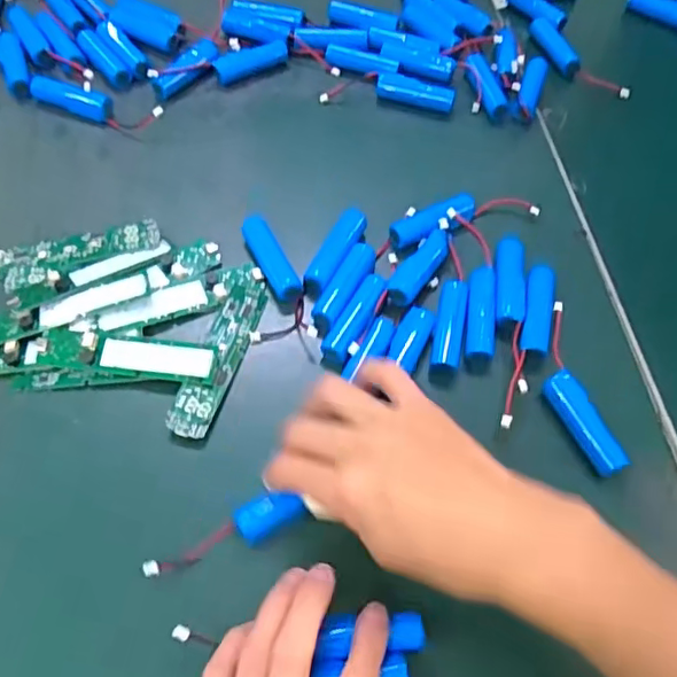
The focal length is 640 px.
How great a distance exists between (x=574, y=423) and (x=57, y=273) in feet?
1.162

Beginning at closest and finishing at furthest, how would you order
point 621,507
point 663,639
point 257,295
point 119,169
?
point 663,639 → point 621,507 → point 257,295 → point 119,169

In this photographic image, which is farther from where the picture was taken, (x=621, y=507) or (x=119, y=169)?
(x=119, y=169)

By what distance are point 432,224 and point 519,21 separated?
29.6 cm

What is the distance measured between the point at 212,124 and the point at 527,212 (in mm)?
265

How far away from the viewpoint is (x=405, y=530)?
29.4 cm

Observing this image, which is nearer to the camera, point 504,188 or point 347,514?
point 347,514

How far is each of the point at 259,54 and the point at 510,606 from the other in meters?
0.476

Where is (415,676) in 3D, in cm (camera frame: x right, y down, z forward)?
(4.1, 17.9, 34.0)

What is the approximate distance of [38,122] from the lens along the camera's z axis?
52.2 cm

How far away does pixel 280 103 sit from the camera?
21.63 inches

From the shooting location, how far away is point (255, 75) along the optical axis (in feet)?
1.841

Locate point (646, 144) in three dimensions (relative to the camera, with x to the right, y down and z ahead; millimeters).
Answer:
(271, -171, 565)

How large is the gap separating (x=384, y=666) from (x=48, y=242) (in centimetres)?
35.7

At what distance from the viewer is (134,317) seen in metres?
0.428

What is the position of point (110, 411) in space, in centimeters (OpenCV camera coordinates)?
(-14.1, 4.5, 39.8)

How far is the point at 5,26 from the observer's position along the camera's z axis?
569mm

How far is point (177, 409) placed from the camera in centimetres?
39.5

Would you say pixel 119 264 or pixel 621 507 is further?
pixel 119 264

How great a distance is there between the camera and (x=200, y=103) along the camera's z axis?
0.543m

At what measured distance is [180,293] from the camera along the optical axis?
441 millimetres

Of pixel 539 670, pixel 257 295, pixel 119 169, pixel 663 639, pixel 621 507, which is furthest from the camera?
pixel 119 169

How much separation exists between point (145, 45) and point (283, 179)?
188mm
